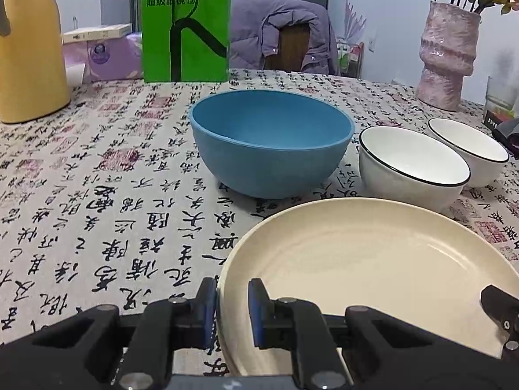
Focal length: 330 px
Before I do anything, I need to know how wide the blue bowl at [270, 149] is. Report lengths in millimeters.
about 125 mm
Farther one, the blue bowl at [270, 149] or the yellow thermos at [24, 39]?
the yellow thermos
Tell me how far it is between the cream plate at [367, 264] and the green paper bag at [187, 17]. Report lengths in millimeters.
about 565 mm
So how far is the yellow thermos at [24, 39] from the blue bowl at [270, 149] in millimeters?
about 463 mm
